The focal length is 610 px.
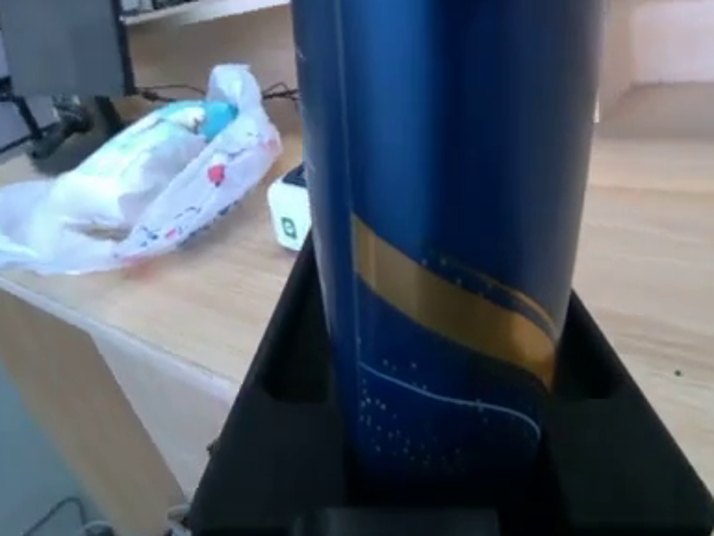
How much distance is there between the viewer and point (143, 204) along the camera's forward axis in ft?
2.16

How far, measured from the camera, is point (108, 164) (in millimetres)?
670

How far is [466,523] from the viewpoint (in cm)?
6.1

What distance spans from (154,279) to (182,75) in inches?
29.88

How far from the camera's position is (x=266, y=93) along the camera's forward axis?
3.398 feet

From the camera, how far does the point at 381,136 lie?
5.5cm

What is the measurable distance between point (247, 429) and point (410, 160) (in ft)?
0.13

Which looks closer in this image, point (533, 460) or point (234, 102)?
point (533, 460)

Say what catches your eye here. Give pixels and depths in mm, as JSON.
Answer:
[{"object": "tube", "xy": [453, 188], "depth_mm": 56}]

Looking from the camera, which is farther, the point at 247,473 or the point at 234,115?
the point at 234,115

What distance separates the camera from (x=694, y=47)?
562 millimetres

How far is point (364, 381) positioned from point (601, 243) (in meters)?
0.37

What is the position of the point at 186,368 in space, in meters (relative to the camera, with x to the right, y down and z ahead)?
(-0.123, 0.072, 0.444)

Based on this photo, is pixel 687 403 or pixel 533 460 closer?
pixel 533 460

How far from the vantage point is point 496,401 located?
67 millimetres

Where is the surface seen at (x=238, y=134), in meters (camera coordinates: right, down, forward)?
(-0.131, -0.148, 0.669)

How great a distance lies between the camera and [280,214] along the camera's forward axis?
20.01 inches
